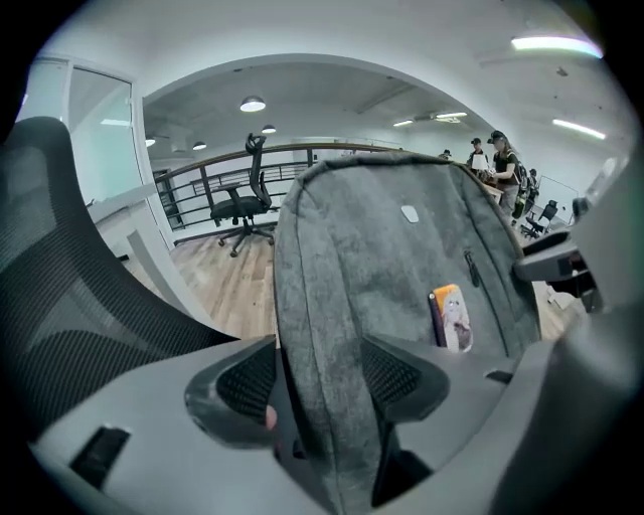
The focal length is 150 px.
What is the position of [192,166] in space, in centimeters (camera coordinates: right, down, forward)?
(-163.9, -119.5, 142.8)

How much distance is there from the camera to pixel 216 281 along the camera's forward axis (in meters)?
1.107

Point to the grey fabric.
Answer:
(316,378)

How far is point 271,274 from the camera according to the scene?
3.804ft

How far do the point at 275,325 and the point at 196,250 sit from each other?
60.25 inches

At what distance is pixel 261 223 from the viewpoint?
74.80 inches

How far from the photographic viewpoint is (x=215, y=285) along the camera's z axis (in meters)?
1.070

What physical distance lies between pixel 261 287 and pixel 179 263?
1.239 metres

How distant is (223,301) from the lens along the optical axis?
93.7cm

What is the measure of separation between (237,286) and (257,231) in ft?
2.206

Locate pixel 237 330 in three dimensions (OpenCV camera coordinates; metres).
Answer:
(-0.469, 0.413, 0.761)

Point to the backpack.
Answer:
(403, 271)

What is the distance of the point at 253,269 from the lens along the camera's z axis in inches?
48.00

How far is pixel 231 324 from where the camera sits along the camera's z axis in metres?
0.793

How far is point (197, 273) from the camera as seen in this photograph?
1.206m

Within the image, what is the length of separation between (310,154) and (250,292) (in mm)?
1715
